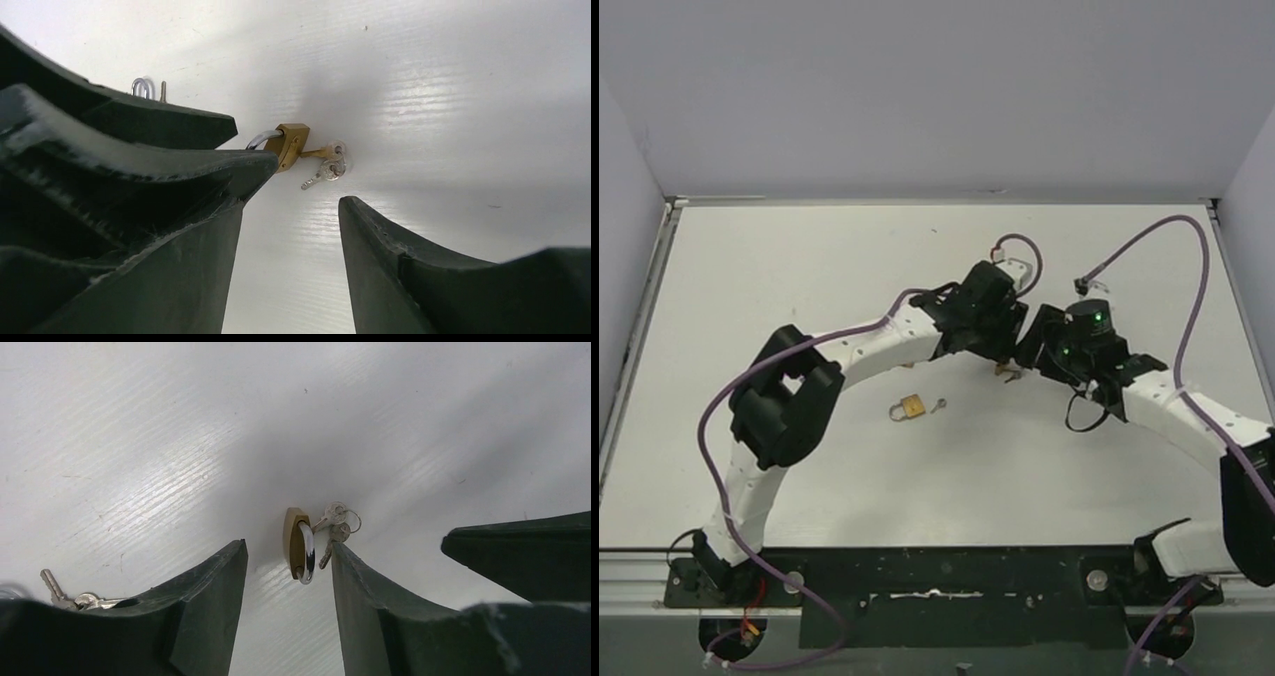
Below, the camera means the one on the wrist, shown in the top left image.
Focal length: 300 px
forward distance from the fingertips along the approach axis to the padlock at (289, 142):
57 mm.
